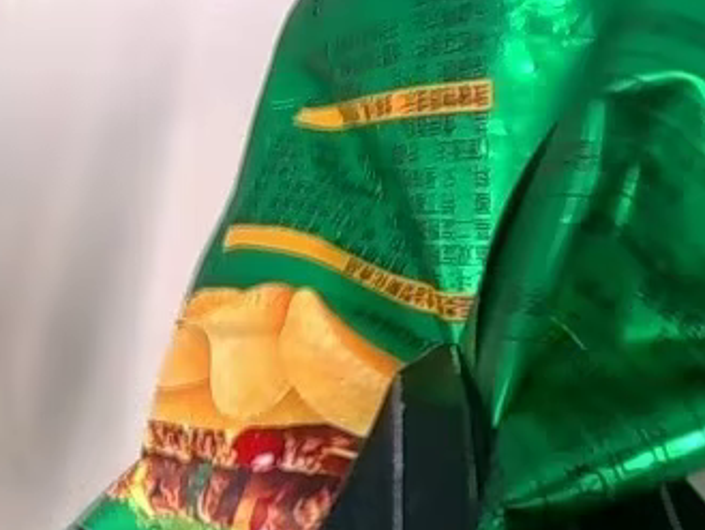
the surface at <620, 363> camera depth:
6.4 cm
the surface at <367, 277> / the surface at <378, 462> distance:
4.2 cm
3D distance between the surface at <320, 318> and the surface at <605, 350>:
4.9 cm
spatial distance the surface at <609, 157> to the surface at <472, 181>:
2.5 cm
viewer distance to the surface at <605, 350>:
6.5 cm
